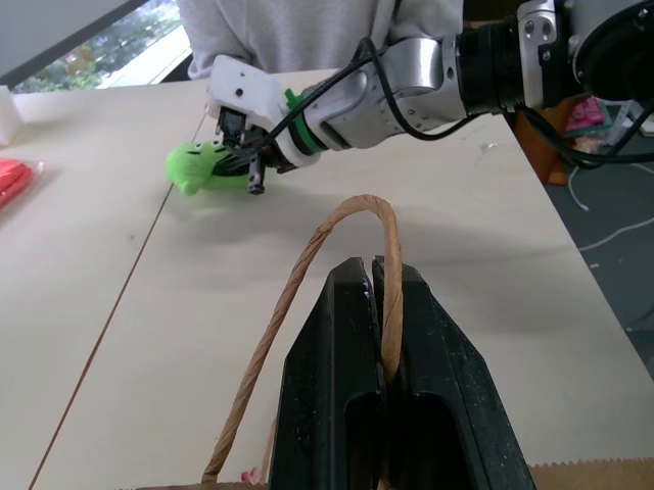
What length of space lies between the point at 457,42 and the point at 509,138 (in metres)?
0.231

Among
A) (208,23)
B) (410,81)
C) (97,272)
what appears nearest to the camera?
(410,81)

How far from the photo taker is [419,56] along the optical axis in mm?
265

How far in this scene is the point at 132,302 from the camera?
330 millimetres

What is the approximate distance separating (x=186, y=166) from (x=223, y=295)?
134 millimetres

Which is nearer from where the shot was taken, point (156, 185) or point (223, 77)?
point (223, 77)

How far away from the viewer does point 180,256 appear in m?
0.363

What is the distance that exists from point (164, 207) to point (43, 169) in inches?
7.73

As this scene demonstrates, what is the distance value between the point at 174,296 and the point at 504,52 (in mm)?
299

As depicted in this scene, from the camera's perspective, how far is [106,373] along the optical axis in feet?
0.940

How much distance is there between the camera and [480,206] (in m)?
0.378

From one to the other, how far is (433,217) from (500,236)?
0.059 meters

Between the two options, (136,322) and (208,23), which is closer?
(136,322)

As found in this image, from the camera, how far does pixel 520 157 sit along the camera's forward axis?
1.412 feet

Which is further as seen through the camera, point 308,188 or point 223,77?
point 308,188

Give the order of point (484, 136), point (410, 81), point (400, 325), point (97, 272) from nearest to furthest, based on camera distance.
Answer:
point (400, 325)
point (410, 81)
point (97, 272)
point (484, 136)

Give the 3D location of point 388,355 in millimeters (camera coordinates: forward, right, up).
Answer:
(63, 10, -17)

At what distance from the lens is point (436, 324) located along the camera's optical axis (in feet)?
0.224

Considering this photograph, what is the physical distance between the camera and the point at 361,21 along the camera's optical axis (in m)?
0.676

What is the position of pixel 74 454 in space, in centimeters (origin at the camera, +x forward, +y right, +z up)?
(24.9, -15.7, -13.1)

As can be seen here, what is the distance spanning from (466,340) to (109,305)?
33.2 cm

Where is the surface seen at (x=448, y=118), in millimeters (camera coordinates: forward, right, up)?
(286, 87, 91)

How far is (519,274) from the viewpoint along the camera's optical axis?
1.045 ft
